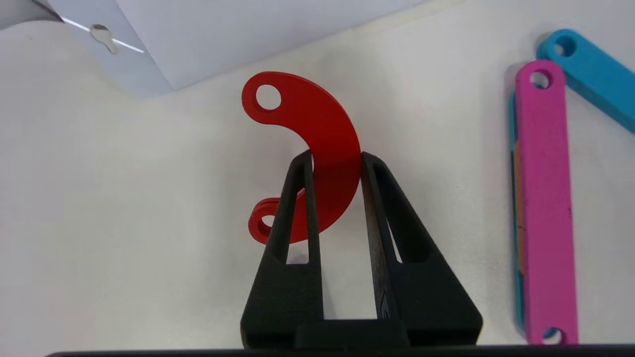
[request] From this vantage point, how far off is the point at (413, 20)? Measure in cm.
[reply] Somewhere near 16.2 cm.
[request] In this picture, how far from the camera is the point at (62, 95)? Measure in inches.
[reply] It's roughly 6.9 in from the lens.
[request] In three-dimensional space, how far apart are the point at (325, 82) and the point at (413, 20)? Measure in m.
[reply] Straight line: 0.055 m.
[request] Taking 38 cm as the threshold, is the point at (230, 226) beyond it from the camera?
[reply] No
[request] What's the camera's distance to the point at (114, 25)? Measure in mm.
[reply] 156 mm from the camera.
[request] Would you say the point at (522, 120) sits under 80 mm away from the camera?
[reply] No
